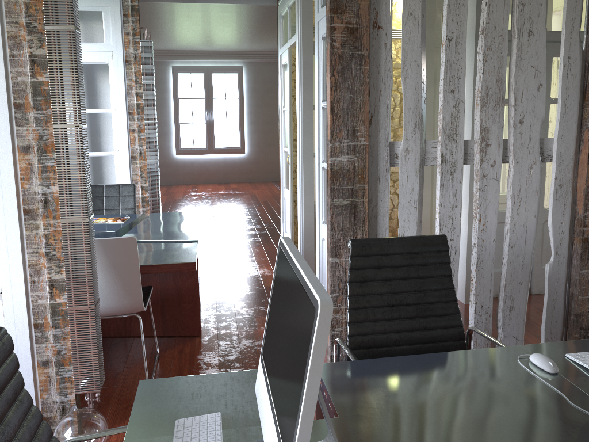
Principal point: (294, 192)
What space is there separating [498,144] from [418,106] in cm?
45

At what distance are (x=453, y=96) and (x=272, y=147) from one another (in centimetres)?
978

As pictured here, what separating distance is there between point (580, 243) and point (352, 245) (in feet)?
4.26

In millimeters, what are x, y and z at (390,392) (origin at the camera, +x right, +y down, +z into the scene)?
(273, 569, 1451)

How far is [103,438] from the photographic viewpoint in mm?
2132

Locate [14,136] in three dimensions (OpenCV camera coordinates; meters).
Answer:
(-1.18, -0.23, 2.14)

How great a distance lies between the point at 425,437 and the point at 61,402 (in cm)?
178

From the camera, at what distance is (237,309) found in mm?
4068

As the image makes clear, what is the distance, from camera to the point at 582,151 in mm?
2501

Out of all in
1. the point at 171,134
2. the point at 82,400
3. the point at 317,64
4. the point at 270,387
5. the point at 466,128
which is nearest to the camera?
the point at 270,387

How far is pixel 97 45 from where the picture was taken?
16.4 feet

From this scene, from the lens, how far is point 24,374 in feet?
7.47

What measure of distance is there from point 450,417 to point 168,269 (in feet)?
6.80

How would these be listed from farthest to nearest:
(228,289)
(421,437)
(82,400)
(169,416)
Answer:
(228,289), (82,400), (169,416), (421,437)

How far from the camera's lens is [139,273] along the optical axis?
2692 millimetres

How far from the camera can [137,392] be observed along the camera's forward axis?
1464mm

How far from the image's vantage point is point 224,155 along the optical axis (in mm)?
11880

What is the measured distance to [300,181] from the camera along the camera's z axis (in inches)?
181

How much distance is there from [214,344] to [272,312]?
238cm

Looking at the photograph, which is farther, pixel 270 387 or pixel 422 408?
pixel 422 408

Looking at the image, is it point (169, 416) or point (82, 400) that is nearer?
point (169, 416)

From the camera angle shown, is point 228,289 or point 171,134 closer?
point 228,289

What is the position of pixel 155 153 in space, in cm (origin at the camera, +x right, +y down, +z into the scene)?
(-143, -40, 522)
